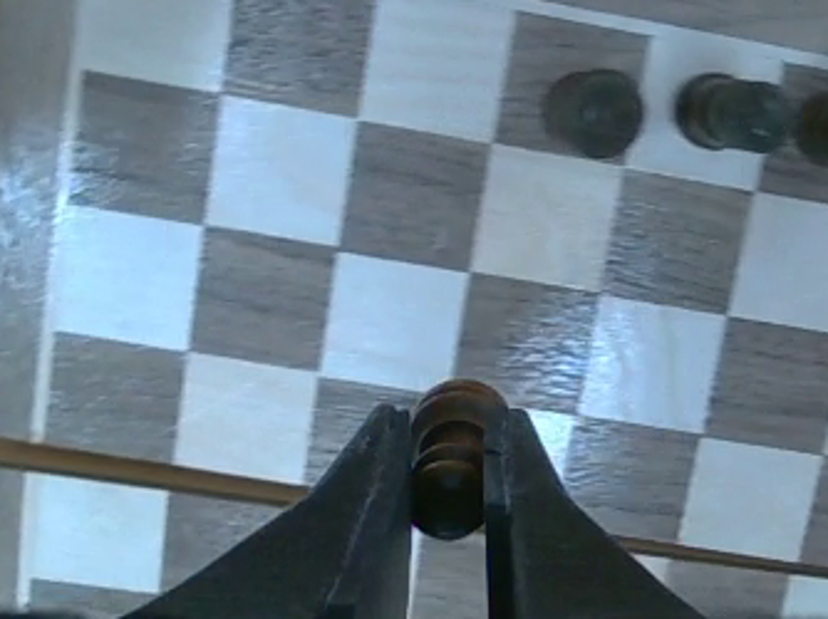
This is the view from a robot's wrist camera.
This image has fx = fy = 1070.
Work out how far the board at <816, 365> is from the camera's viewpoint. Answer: 25.4 cm
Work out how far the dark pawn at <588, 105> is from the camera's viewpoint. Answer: 22.8 cm
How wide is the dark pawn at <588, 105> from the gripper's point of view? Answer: 2.2 cm
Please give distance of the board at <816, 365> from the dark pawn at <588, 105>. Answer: 8.5 cm
